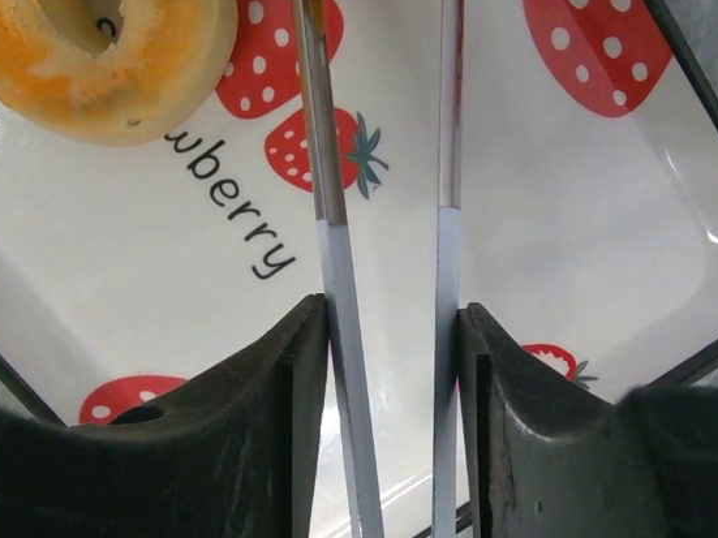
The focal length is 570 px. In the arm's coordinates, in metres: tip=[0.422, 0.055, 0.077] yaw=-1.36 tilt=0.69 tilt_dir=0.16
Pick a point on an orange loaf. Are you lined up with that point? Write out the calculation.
Orange loaf: at (107, 93)
Where the gripper would land if it went straight down: (397, 261)
Error right in the image ≈ -0.084 m
Error up in the image ≈ 0.059 m
Image right, in the arm's axes = (cos(yaw), sin(yaw)) = (cos(-1.36), sin(-1.36)) = (0.209, -0.978)
Image up, in the arm's axes = (-sin(yaw), cos(yaw)) = (0.978, 0.209)
Move = error right * image right + error up * image up = -0.084 * (0.209, -0.978) + 0.059 * (0.978, 0.209) = (0.040, 0.094) m
Goal = tip + move = (0.422, 0.055) + (0.040, 0.094) = (0.462, 0.149) m
Distance to move = sqrt(0.040^2 + 0.094^2) = 0.102 m
Lined up (within 0.02 m)? 0.102 >= 0.02, so no
